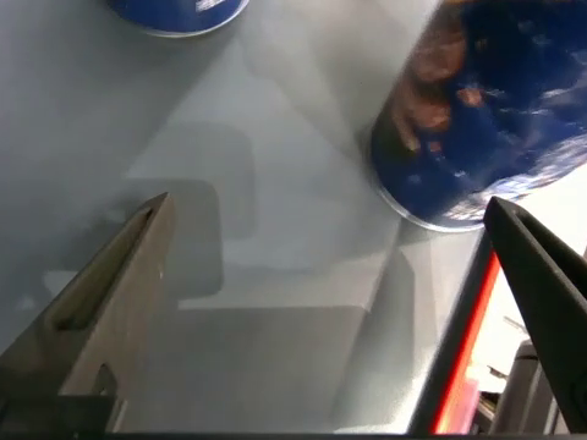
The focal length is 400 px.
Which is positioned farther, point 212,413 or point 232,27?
point 232,27

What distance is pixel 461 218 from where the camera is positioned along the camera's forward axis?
0.471 ft

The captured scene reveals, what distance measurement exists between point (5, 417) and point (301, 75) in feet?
0.489

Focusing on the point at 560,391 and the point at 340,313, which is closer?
the point at 560,391

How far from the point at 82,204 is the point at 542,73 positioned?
0.141m

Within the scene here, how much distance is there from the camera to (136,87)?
16.0 centimetres

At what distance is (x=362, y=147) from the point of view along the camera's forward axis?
0.160 m

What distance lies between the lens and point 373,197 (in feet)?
0.500

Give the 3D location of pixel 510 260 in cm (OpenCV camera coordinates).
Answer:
(6.2, 1.2, 11.2)

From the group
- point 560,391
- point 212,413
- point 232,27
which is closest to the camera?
point 560,391

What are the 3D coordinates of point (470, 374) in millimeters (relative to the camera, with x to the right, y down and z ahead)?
(62, 54, 137)

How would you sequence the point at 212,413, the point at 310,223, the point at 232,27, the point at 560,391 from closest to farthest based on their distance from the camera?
the point at 560,391 < the point at 212,413 < the point at 310,223 < the point at 232,27

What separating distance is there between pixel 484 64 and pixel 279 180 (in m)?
0.080

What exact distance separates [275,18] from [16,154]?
0.383 feet

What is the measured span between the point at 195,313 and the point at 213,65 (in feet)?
0.330

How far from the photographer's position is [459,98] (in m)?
0.105

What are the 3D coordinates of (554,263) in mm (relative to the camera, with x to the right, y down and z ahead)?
(63, 11, 95)

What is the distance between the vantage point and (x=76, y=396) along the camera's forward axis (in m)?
0.065

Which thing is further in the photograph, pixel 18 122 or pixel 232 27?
pixel 232 27

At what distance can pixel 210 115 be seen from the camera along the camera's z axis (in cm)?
15.9

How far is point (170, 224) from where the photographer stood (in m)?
0.123

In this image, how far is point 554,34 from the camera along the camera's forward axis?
79mm

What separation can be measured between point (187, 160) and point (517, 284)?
11.7 centimetres
